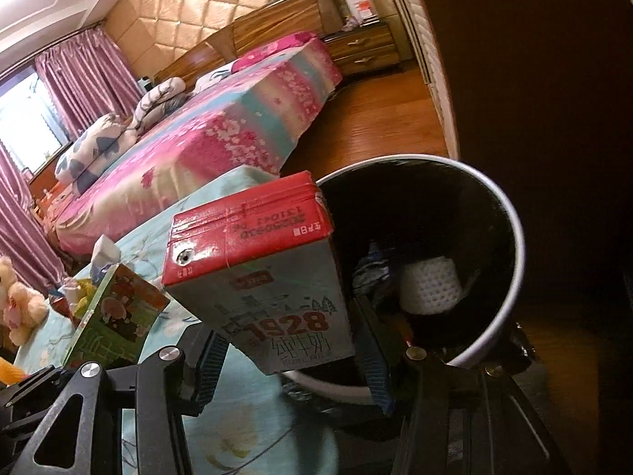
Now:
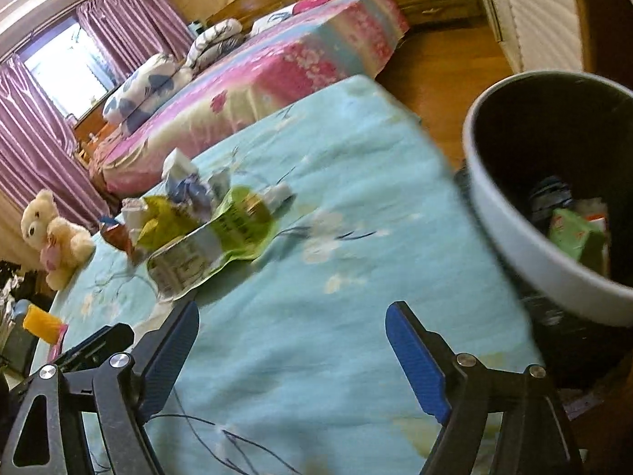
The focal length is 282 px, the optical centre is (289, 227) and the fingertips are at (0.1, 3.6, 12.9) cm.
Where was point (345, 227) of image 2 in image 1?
[187, 313]
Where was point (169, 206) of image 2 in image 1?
[94, 288]
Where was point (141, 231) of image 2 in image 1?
[77, 305]
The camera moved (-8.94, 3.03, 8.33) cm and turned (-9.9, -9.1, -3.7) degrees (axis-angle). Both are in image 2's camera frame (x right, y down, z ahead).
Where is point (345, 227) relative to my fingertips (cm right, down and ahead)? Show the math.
In image 1: (187, 313)
Lens distortion: too large to triangulate
Estimated depth ≈ 17.0 cm
Right of the camera = (x - centre x) * depth / focal length = (345 - 289) * 17.0 / 282 = 3.4 cm
Down from the camera = (y - centre y) * depth / focal length = (227 - 227) * 17.0 / 282 = 0.0 cm
Offset = (right, down, depth) - fingertips = (3.4, 0.0, 17.0) - (0.1, 3.6, 12.9) = (3.3, -3.6, 4.1) cm
Between the fingers? no
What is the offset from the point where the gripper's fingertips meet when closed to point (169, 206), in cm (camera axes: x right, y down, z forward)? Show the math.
In image 1: (94, 288)
Lens distortion: too large to triangulate
Estimated depth ≈ 25.7 cm
Right of the camera ≈ -11.7 cm
Down from the camera ≈ -2.1 cm
Offset = (right, down, depth) - fingertips = (-11.7, -2.1, 25.7) - (0.1, 3.6, 12.9) = (-11.8, -5.7, 12.8) cm
Between the fingers? no
